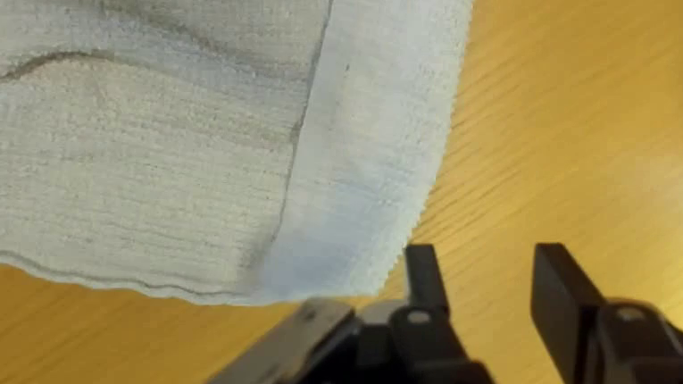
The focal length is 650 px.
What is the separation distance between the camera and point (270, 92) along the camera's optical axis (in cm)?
27.6

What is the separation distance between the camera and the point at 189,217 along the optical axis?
0.28m

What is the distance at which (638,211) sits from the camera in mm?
315

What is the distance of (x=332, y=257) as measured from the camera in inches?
11.12

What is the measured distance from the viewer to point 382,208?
0.907ft

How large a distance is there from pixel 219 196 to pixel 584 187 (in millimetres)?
171

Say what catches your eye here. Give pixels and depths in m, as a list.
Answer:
- cloth (163, 121): 0.272 m

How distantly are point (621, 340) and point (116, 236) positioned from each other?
21.5cm

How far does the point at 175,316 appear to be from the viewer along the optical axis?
300 millimetres

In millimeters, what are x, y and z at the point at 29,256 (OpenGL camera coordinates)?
(-128, -27, -277)

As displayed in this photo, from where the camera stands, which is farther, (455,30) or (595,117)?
(595,117)

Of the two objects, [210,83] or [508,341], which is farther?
[508,341]

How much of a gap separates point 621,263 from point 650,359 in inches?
9.38

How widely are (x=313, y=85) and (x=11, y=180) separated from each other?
0.12 metres

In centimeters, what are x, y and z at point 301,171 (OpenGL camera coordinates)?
(-1.7, 0.8, -28.0)

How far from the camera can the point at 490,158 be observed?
0.30 meters

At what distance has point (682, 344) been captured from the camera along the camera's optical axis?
0.400 feet

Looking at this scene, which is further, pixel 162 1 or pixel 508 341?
pixel 508 341
